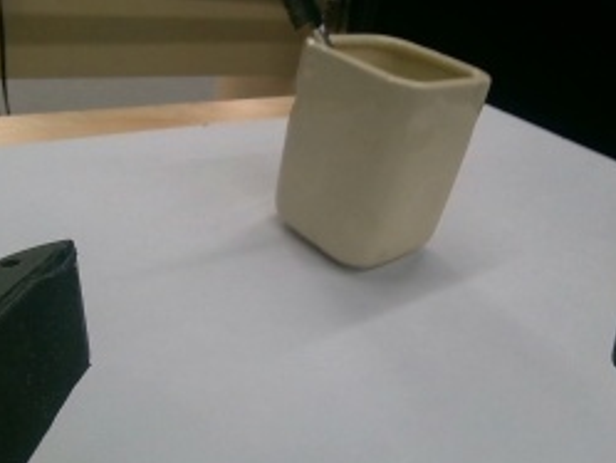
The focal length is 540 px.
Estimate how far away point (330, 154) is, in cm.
27.7
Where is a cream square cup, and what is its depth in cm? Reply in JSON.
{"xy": [392, 97], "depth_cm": 24.4}
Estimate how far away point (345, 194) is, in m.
0.279
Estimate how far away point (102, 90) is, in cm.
160.4
